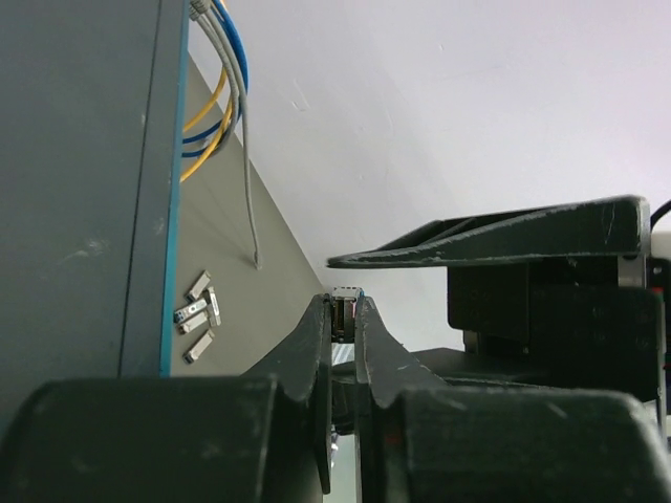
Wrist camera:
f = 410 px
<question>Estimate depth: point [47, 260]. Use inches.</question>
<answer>Roughly 4.9 inches.</answer>
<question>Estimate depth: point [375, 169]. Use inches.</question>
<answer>Roughly 30.9 inches.</answer>
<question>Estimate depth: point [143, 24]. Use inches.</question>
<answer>Roughly 8.1 inches.</answer>
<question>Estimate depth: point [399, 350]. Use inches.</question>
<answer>Roughly 3.7 inches.</answer>
